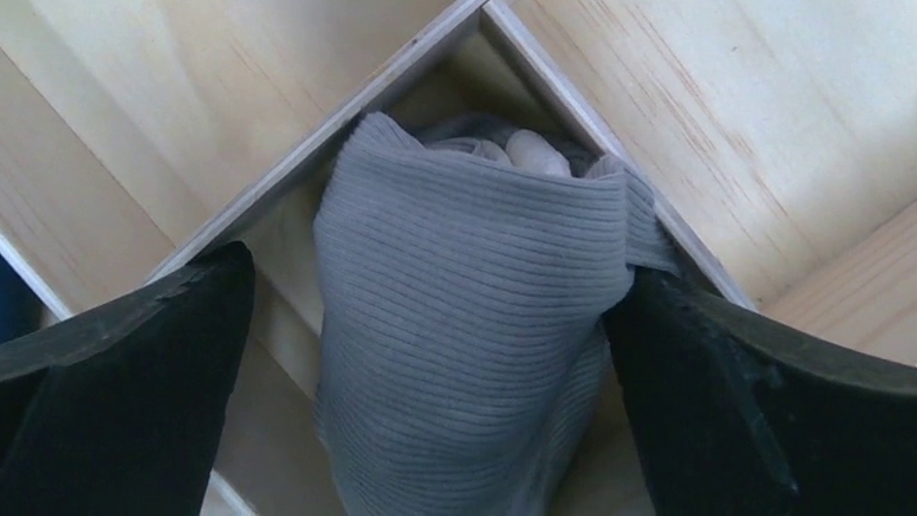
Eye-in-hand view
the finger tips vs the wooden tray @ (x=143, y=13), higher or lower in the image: Lower.
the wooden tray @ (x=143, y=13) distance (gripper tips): 10.1 cm.
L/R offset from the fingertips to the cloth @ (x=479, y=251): Right: 1.0 cm.
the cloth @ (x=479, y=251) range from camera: 10.4 cm.
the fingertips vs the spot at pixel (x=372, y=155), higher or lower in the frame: Lower.
